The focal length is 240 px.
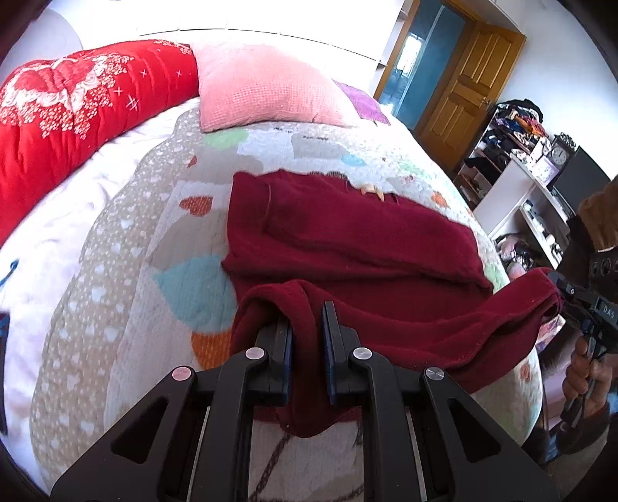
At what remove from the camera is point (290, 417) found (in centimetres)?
8.9

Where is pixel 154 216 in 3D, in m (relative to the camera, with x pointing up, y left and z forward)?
(0.047, 0.187, 0.251)

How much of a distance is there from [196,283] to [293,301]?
0.498ft

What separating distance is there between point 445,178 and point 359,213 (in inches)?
16.86

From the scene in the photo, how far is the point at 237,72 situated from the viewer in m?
0.373

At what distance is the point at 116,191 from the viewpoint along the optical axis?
0.251m

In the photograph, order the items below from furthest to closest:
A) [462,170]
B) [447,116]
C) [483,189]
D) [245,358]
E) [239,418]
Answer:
[447,116] → [462,170] → [483,189] → [245,358] → [239,418]

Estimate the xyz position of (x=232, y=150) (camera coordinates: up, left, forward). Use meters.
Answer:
(0.181, 0.128, 0.376)

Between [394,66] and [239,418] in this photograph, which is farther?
[394,66]

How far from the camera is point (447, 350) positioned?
178 mm

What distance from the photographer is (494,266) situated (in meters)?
0.376

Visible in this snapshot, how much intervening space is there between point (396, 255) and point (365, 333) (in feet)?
0.443

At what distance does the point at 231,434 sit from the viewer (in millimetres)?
44

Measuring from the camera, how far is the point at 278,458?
0.135m

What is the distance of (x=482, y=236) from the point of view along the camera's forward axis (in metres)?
0.432

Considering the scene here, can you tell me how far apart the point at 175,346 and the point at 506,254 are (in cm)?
177.9

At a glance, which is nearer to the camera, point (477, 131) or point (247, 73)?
point (247, 73)
